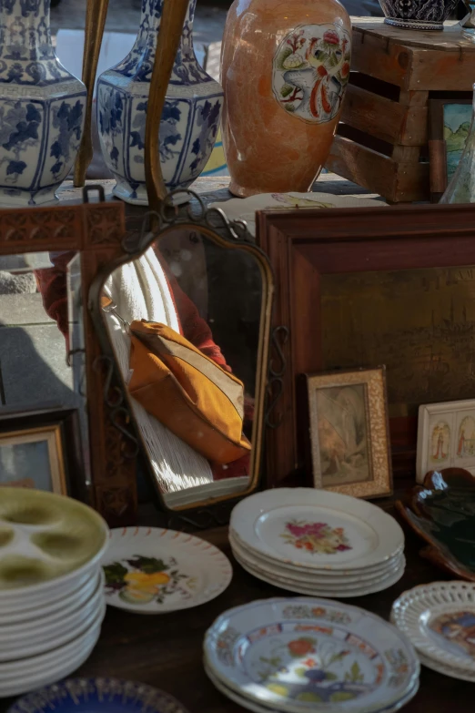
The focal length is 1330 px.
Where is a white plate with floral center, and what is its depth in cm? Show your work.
Position in the image: (322, 586)
Edge pixels: (240, 565), (395, 583)
Apparent span = sqrt((395 - 240)^2 + (583 - 565)^2) = 156 px
True span: about 18.8 cm
Depth = focal length * true span / apparent span = 1330 * 18.8 / 156 = 160.3 cm
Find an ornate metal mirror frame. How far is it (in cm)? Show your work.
Position in the image: (225, 240)
Edge pixels: (181, 191), (203, 524)
Apparent span = sqrt((203 - 181)^2 + (524 - 191)^2) = 334 px
True span: about 43.5 cm
Depth = focal length * true span / apparent span = 1330 * 43.5 / 334 = 173.2 cm
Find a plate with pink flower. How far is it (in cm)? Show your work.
Position in the image: (316, 530)
Edge pixels: (232, 517), (403, 543)
Apparent span = sqrt((403 - 232)^2 + (543 - 517)^2) = 173 px
True span: about 22.0 cm
Depth = focal length * true span / apparent span = 1330 * 22.0 / 173 = 169.1 cm
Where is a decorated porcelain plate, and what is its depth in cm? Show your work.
Position in the image: (315, 574)
Edge pixels: (233, 554), (399, 568)
Apparent span = sqrt((399 - 233)^2 + (568 - 554)^2) = 167 px
True span: about 20.0 cm
Depth = focal length * true span / apparent span = 1330 * 20.0 / 167 = 159.3 cm
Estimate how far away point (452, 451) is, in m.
1.891
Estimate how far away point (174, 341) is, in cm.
172.9
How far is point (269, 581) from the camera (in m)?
1.609
